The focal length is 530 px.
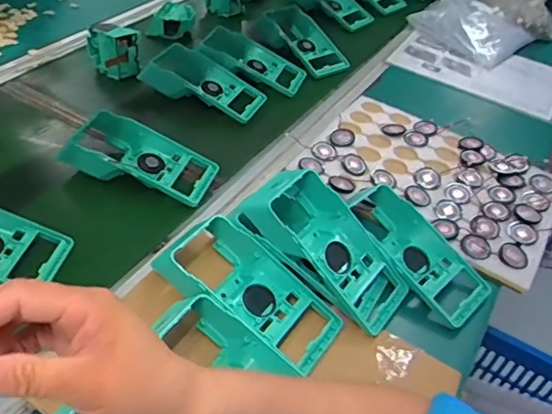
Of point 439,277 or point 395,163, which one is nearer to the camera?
point 439,277

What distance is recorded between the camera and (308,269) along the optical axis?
0.544m

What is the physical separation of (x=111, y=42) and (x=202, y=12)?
0.339 m

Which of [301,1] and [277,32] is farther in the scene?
[301,1]

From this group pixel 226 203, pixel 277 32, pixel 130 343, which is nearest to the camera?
pixel 130 343

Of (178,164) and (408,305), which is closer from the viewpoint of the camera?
(408,305)

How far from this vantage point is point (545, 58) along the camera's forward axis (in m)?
1.145

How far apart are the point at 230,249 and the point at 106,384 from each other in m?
0.319

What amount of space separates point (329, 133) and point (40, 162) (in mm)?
435

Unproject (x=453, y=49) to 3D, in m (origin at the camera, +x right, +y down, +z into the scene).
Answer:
(0.351, -0.311, 1.058)

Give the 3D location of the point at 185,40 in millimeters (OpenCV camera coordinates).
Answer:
(-177, -325, 1035)

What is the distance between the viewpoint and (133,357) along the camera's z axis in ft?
0.870

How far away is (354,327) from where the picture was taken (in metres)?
0.535

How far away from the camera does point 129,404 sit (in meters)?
0.260

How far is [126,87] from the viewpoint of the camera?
0.861 meters

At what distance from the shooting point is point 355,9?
3.854ft

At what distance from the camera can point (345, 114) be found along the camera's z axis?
0.841m

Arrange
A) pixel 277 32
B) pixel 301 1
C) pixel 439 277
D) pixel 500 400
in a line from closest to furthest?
pixel 439 277
pixel 277 32
pixel 500 400
pixel 301 1

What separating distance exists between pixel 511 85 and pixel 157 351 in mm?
948

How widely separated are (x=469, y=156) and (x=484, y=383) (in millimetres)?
545

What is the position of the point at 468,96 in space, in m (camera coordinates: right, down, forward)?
(0.355, -0.205, 0.985)

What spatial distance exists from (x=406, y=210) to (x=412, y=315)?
0.125m

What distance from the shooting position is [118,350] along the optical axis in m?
0.261
